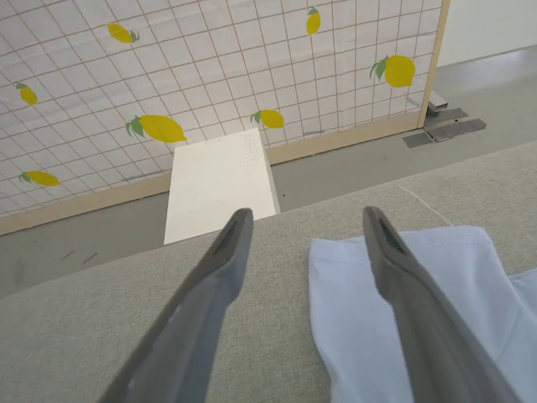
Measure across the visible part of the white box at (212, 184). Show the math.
True size ≈ 23.7 cm
Edges: (169, 196), (270, 169)
Apparent size = √((270 − 169)² + (196 − 169)²) = 105 px
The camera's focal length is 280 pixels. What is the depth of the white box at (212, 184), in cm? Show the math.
Distance = focal length × true size ÷ apparent size = 280 × 23.7 ÷ 105 = 63.2 cm
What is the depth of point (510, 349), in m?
0.165
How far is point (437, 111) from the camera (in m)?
0.827
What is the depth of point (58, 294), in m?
0.258
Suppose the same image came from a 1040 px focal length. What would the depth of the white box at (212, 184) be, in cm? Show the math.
Distance = focal length × true size ÷ apparent size = 1040 × 23.7 ÷ 105 = 234.7 cm
